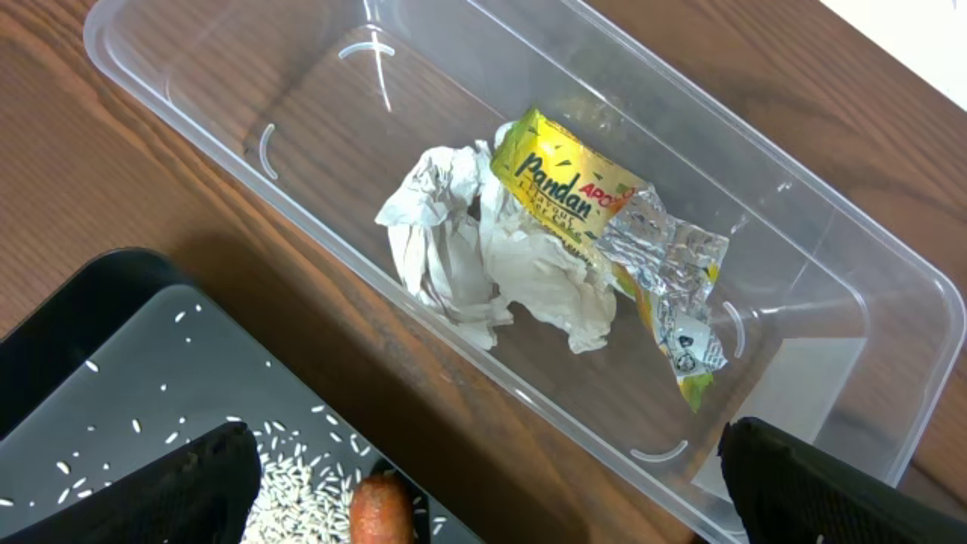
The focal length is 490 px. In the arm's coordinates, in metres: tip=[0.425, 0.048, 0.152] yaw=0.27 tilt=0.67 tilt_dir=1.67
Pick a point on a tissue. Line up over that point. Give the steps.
Tissue: at (484, 248)
Spot straight below the gripper: (442, 401)
Error right in the picture ≈ 0.016 m
Error up in the picture ≈ 0.072 m
Picture right, in the arm's axes = (cos(yaw), sin(yaw)) = (cos(0.27), sin(0.27)) = (0.964, 0.267)
Picture up, in the arm's axes = (-sin(yaw), cos(yaw)) = (-0.267, 0.964)
Move = error right * picture right + error up * picture up = 0.016 * (0.964, 0.267) + 0.072 * (-0.267, 0.964) = (-0.004, 0.074) m
New position = tip + move = (0.425, 0.048) + (-0.004, 0.074) = (0.421, 0.122) m
Length of the move = sqrt((-0.004)^2 + 0.074^2) = 0.074 m
Lined up to begin with (within 0.02 m)? 0.074 >= 0.02, so no
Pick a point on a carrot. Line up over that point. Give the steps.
Carrot: at (383, 511)
Spot straight below the gripper: (442, 401)
Error right in the picture ≈ -0.026 m
Error up in the picture ≈ -0.046 m
Picture right, in the arm's axes = (cos(yaw), sin(yaw)) = (cos(0.27), sin(0.27)) = (0.964, 0.267)
Picture up, in the arm's axes = (-sin(yaw), cos(yaw)) = (-0.267, 0.964)
Move = error right * picture right + error up * picture up = -0.026 * (0.964, 0.267) + (-0.046) * (-0.267, 0.964) = (-0.013, -0.051) m
New position = tip + move = (0.425, 0.048) + (-0.013, -0.051) = (0.412, -0.003) m
Length of the move = sqrt((-0.013)^2 + (-0.051)^2) = 0.053 m
Lined up to begin with (within 0.02 m)? 0.053 >= 0.02, so no
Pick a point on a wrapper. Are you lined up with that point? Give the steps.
Wrapper: at (611, 230)
Spot straight below the gripper: (442, 401)
Error right in the picture ≈ 0.074 m
Error up in the picture ≈ 0.080 m
Picture right, in the arm's axes = (cos(yaw), sin(yaw)) = (cos(0.27), sin(0.27)) = (0.964, 0.267)
Picture up, in the arm's axes = (-sin(yaw), cos(yaw)) = (-0.267, 0.964)
Move = error right * picture right + error up * picture up = 0.074 * (0.964, 0.267) + 0.080 * (-0.267, 0.964) = (0.050, 0.097) m
New position = tip + move = (0.425, 0.048) + (0.050, 0.097) = (0.475, 0.145) m
Length of the move = sqrt(0.050^2 + 0.097^2) = 0.109 m
Lined up (within 0.02 m)? 0.109 >= 0.02, so no
